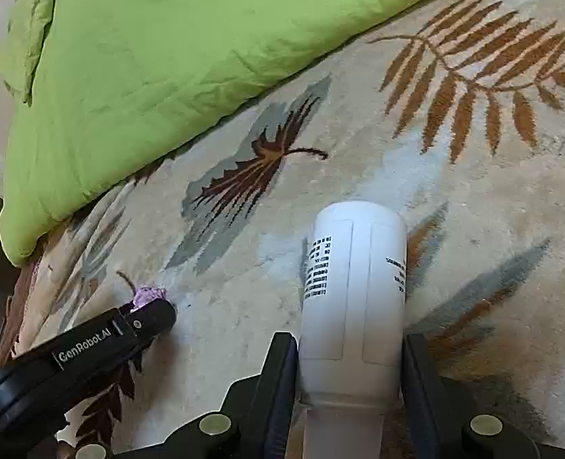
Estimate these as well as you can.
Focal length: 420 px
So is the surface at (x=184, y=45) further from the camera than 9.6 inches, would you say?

yes

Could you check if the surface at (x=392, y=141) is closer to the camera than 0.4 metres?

yes

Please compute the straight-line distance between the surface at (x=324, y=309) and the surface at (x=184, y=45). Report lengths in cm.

32.3 centimetres

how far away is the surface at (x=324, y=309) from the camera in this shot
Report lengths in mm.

111 millimetres

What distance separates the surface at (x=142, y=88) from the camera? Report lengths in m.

0.381 metres

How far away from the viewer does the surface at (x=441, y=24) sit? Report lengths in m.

0.233 metres

